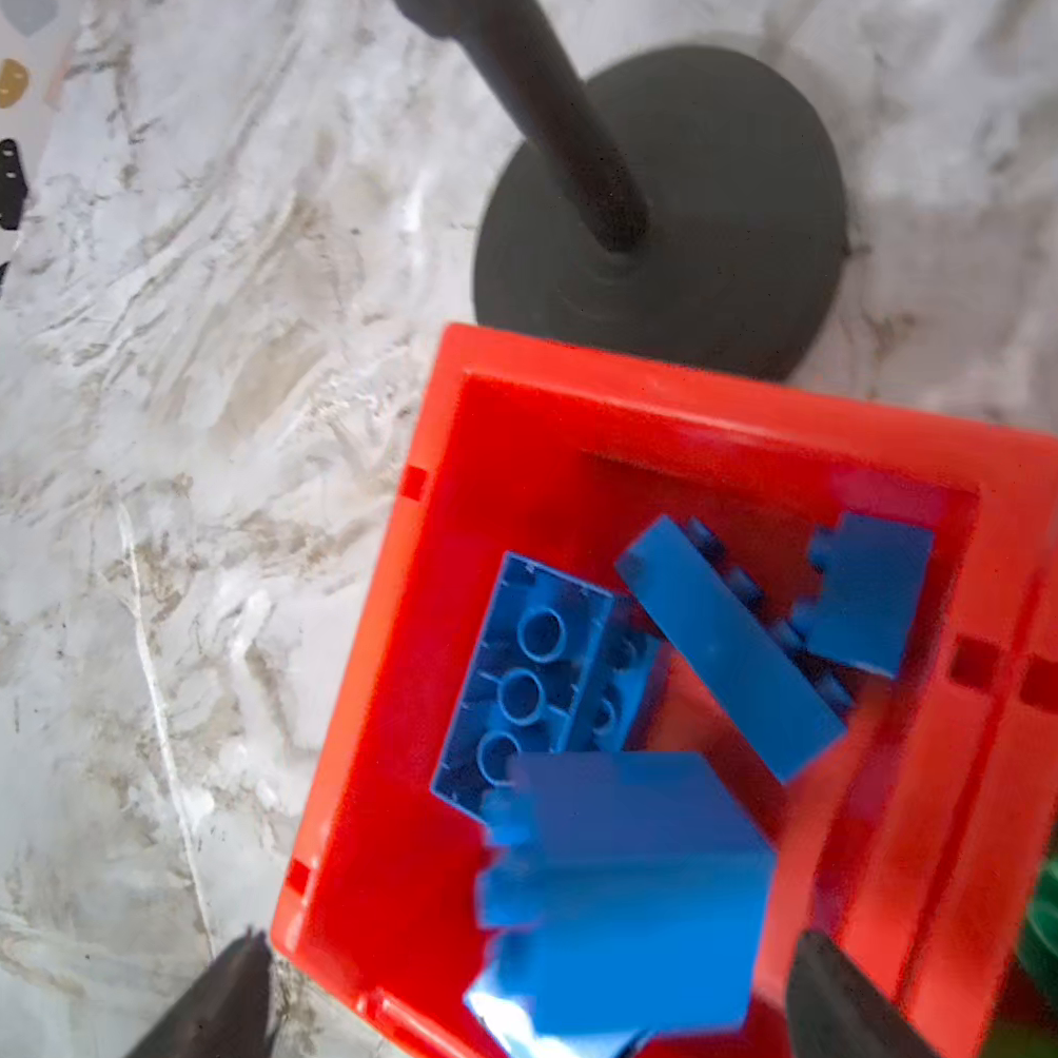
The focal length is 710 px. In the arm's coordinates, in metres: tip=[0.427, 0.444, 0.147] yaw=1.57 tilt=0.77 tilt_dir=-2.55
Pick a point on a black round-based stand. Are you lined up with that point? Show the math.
Black round-based stand: at (661, 242)
Where the gripper would land if it went straight down: (618, 903)
Offset right in the picture ≈ -0.006 m (measured in the arm's xy plane; from this camera angle, the point appears right of the landing spot)
Offset up in the picture ≈ 0.152 m
Picture right, in the arm's axes = (cos(yaw), sin(yaw)) = (cos(1.57), sin(1.57)) = (0.001, 1.000)
Picture up, in the arm's axes = (-sin(yaw), cos(yaw)) = (-1.000, 0.001)
Move = offset right · picture right + offset up · picture up = -0.006 · (0.001, 1.000) + 0.152 · (-1.000, 0.001) = (-0.152, -0.006) m
Goal = tip + move = (0.427, 0.444) + (-0.152, -0.006) = (0.275, 0.438) m
Length of the move = √((-0.152)² + (-0.006)²) = 0.152 m
Lined up (within 0.02 m)? 0.152 ≥ 0.02, so no
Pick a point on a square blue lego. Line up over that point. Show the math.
Square blue lego: at (872, 559)
Where the gripper would land if it went straight down: (618, 903)
Offset right in the picture ≈ 0.043 m
Offset up in the picture ≈ 0.062 m
Picture right, in the arm's axes = (cos(yaw), sin(yaw)) = (cos(1.57), sin(1.57)) = (0.001, 1.000)
Picture up, in the arm's axes = (-sin(yaw), cos(yaw)) = (-1.000, 0.001)
Move = offset right · picture right + offset up · picture up = 0.043 · (0.001, 1.000) + 0.062 · (-1.000, 0.001) = (-0.062, 0.043) m
Goal = tip + move = (0.427, 0.444) + (-0.062, 0.043) = (0.365, 0.487) m
Length of the move = √((-0.062)² + 0.043²) = 0.075 m
Already lined up (within 0.02 m)? 0.075 ≥ 0.02, so no
